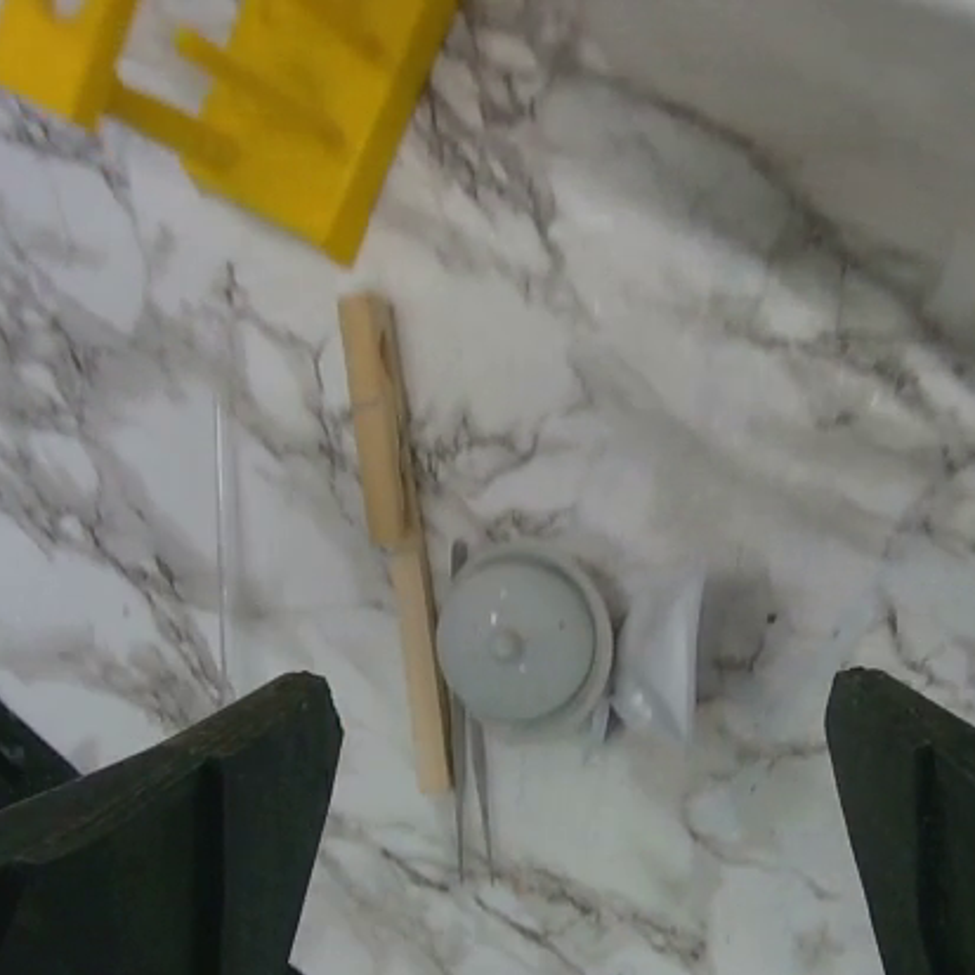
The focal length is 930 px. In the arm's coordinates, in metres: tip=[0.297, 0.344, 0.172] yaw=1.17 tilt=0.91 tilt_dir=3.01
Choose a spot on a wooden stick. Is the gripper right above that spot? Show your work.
Wooden stick: pixel (369, 343)
Where the gripper would land: (759, 627)
Gap right in the image ≈ -0.128 m
Gap up in the image ≈ 0.097 m
Image right, in the arm's axes = (cos(yaw), sin(yaw)) = (cos(1.17), sin(1.17)) = (0.390, 0.921)
Image up, in the arm's axes = (-sin(yaw), cos(yaw)) = (-0.921, 0.390)
Move = gap right · image right + gap up · image up = -0.128 · (0.390, 0.921) + 0.097 · (-0.921, 0.390) = (-0.139, -0.080) m
New position = tip + move = (0.297, 0.344) + (-0.139, -0.080) = (0.158, 0.264) m
Length of the move = √((-0.139)² + (-0.080)²) = 0.160 m
Lined up (within 0.02 m)? 0.160 ≥ 0.02, so no
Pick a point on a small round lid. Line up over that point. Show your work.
Small round lid: pixel (515, 636)
Where the gripper would land: (759, 627)
Gap right in the image ≈ -0.072 m
Gap up in the image ≈ -0.001 m
Image right, in the arm's axes = (cos(yaw), sin(yaw)) = (cos(1.17), sin(1.17)) = (0.390, 0.921)
Image up, in the arm's axes = (-sin(yaw), cos(yaw)) = (-0.921, 0.390)
Move = gap right · image right + gap up · image up = -0.072 · (0.390, 0.921) + (-0.001) · (-0.921, 0.390) = (-0.027, -0.067) m
New position = tip + move = (0.297, 0.344) + (-0.027, -0.067) = (0.270, 0.277) m
Length of the move = √((-0.027)² + (-0.067)²) = 0.072 m
Lined up before the move (within 0.02 m)? 0.072 ≥ 0.02, so no
